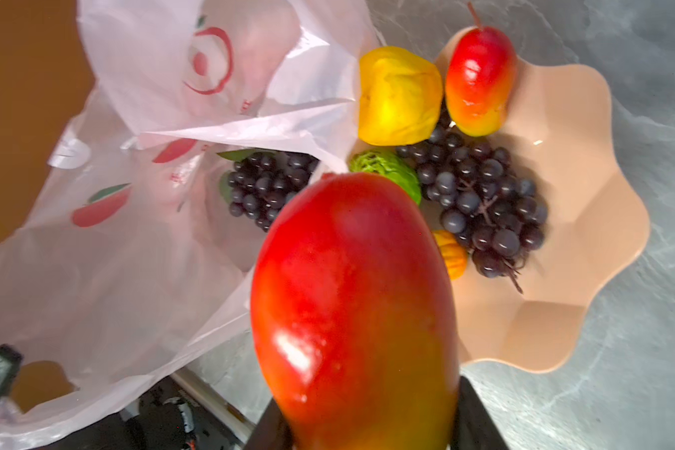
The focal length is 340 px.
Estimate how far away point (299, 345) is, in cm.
6.6
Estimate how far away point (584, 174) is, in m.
0.248
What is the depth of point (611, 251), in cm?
21.8
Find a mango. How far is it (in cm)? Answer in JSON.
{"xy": [357, 327], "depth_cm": 6.7}
